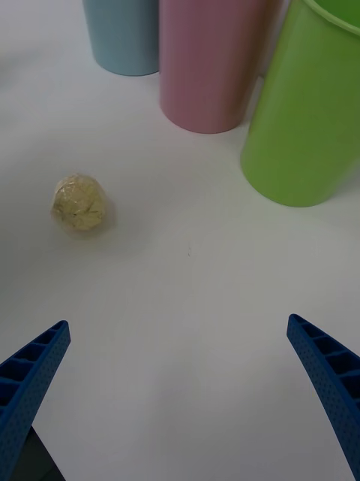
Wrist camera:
Query: Could you tell me whether the trash would fit into a gap 8.9 centimetres wide? Reply YES or NO.
Result: YES
